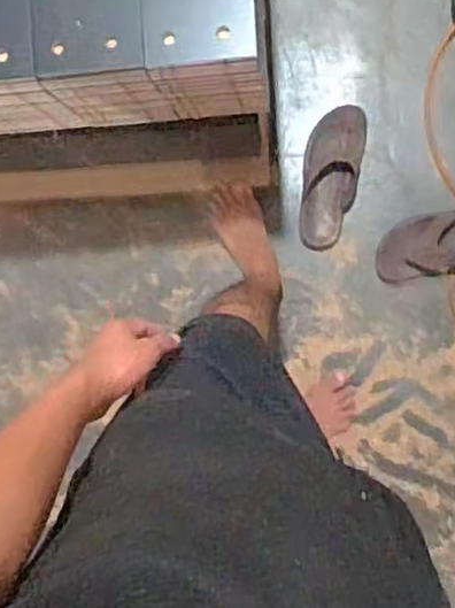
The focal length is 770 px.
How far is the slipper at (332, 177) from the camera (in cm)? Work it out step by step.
Edges: (343, 105), (315, 250)
Actual span parallel to the image plane: about 27.4 cm
Span in the image = sqrt((343 - 315)^2 + (250 - 105)^2) = 148 px
Distance = focal length * actual span / span in the image = 770 * 27.4 / 148 = 142.6 cm
